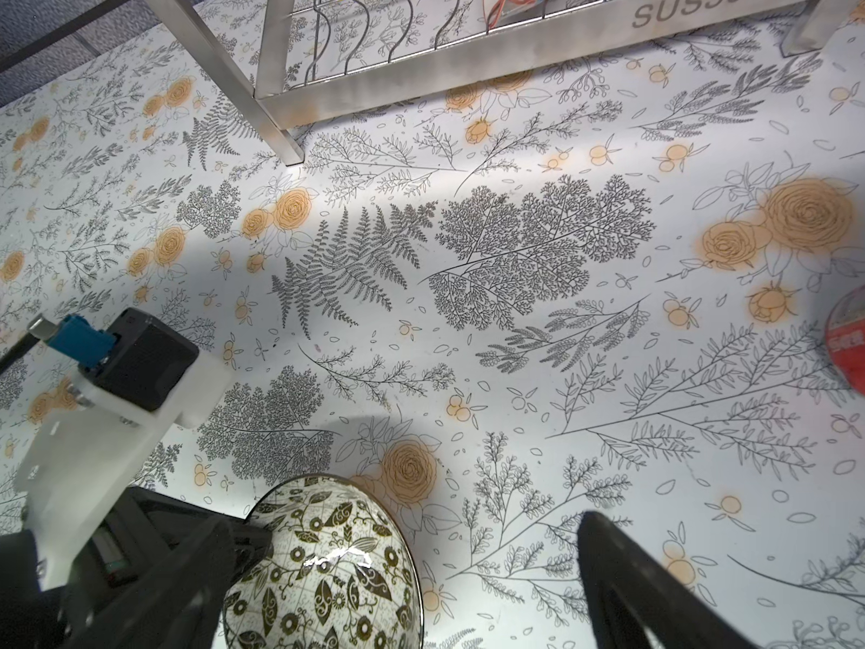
[INFO] the dish rack located at (x=291, y=91) left/right from fingers: 8.8 centimetres left
[INFO] TCP approach distance the dish rack located at (x=291, y=91): 26.1 centimetres
[INFO] vertical aim offset for the dish rack located at (x=291, y=91), gripper frame: 11.5 centimetres up
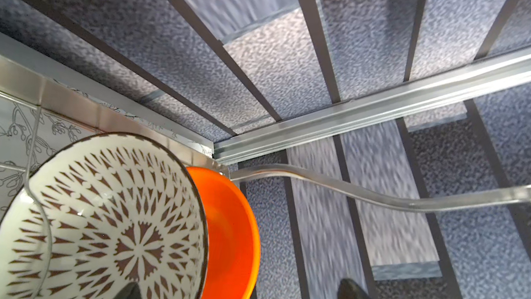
[INFO] the plain orange round bowl located at (x=233, y=268) left/right from fingers: 0.4 centimetres left
[INFO] TCP approach distance the plain orange round bowl located at (x=233, y=268): 6.5 centimetres
